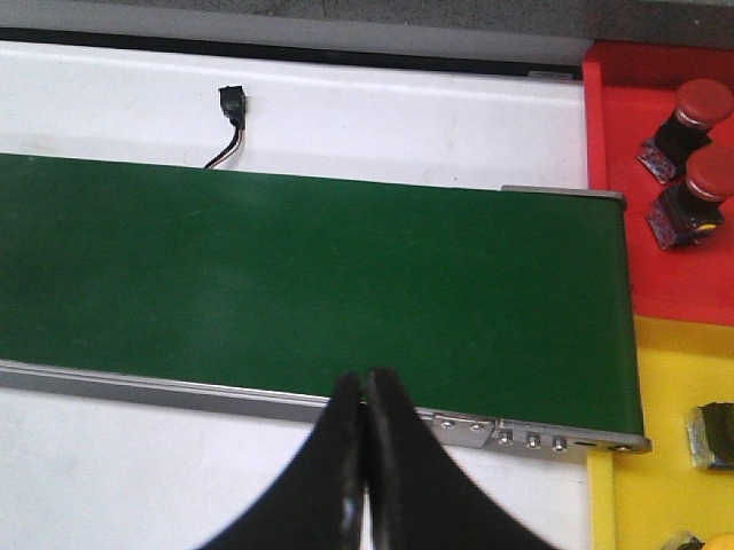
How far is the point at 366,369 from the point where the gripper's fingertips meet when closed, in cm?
20.5

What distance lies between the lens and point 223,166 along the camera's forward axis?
0.48 m

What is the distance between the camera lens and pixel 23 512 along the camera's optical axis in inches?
14.08

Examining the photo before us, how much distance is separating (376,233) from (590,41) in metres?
0.26

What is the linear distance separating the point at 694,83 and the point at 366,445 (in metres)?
0.41

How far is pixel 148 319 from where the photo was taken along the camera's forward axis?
34.2 cm

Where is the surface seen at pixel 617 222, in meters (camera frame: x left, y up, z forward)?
(-0.158, 0.024, 0.354)

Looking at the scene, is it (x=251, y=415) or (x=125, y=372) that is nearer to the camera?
(x=125, y=372)

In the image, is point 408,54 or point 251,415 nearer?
point 251,415

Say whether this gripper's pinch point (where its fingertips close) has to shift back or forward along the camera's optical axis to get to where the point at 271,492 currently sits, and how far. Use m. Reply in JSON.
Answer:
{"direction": "back", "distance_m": 0.044}

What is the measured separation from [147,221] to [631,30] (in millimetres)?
384

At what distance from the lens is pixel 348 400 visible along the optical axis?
0.10m

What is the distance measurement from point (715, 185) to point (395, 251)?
0.20m

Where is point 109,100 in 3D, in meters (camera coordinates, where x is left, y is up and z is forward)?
(0.233, 0.148, 0.522)

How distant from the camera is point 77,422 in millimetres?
383

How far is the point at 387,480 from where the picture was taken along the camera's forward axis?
7.6cm

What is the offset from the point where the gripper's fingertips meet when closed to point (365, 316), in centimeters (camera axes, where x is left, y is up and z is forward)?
(0.2, -0.1, 21.8)

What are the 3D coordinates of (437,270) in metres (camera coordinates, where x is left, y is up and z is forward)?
(-0.046, -0.006, 0.346)

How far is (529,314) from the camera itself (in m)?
0.33

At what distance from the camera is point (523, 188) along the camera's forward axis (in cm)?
36.9

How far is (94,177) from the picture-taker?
1.287 feet

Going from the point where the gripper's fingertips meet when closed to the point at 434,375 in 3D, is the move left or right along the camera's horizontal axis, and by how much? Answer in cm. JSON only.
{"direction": "right", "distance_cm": 3.7}

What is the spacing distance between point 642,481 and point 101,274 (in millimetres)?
356

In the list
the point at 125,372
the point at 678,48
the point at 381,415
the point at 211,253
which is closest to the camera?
the point at 381,415

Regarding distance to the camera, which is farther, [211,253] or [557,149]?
[557,149]

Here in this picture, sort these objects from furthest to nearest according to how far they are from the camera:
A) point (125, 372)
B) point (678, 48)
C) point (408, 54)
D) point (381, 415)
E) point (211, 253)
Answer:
1. point (408, 54)
2. point (678, 48)
3. point (211, 253)
4. point (125, 372)
5. point (381, 415)

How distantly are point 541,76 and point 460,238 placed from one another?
236 mm
